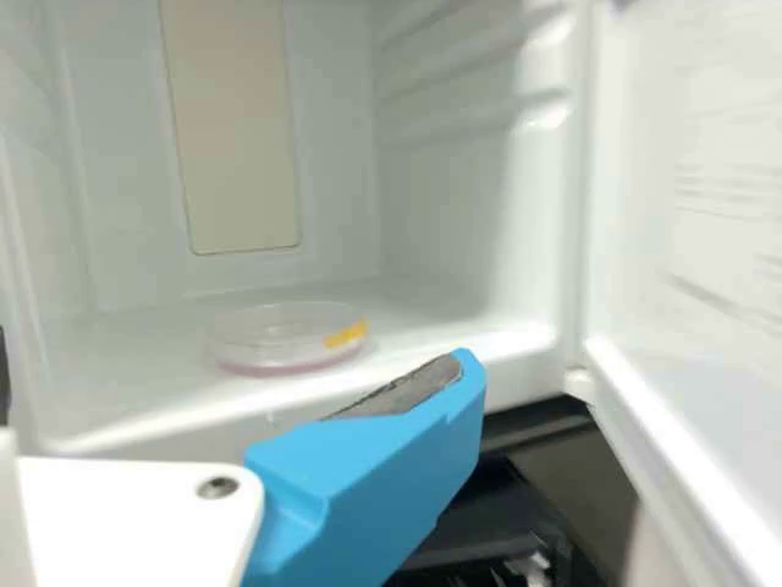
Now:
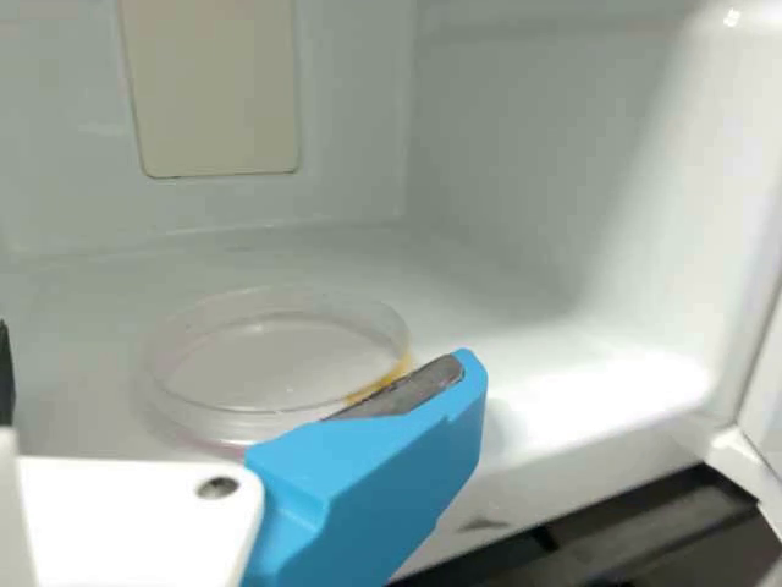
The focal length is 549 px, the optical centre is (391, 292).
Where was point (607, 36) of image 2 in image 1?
[480, 136]
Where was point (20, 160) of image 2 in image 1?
[110, 246]
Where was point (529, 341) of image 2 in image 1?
[450, 328]
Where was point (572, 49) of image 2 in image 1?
[464, 146]
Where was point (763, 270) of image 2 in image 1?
[568, 259]
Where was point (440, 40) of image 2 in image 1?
[393, 148]
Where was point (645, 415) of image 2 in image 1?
[511, 353]
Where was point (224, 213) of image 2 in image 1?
[248, 277]
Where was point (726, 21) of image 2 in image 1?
[530, 124]
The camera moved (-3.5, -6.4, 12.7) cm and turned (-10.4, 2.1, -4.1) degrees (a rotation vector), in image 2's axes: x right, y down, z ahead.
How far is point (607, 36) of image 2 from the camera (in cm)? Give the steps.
Match in image 1: (480, 136)
Lens distortion: small
Without the rotation = (480, 136) rotated by (10.4, -2.1, 4.1) degrees = (480, 29)
Disparity in x = 480 - 607 = -127 px
Pixels from centre = 480 - 391 = 89 px
Depth = (focal length × move right - pixels from centre × move ahead) / disparity = (549 × (-3.5) - 89 × 12.7) / (-127) = (-1921.5 - 1130.3) / (-127) = -3051.8 / (-127) = 24.0 cm
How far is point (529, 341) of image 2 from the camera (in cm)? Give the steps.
Match in image 1: (450, 328)
Lens distortion: small
Without the rotation = (450, 328) rotated by (10.4, -2.1, 4.1) degrees = (431, 232)
Disparity in y = 232 - 341 = -109 px
Pixels from centre = 232 - 292 = -60 px
Depth = (focal length × move down - pixels from centre × move ahead) / disparity = (549 × (-6.4) - (-60) × 12.7) / (-109) = (-3513.6 - (-762)) / (-109) = -2751.6 / (-109) = 25.2 cm
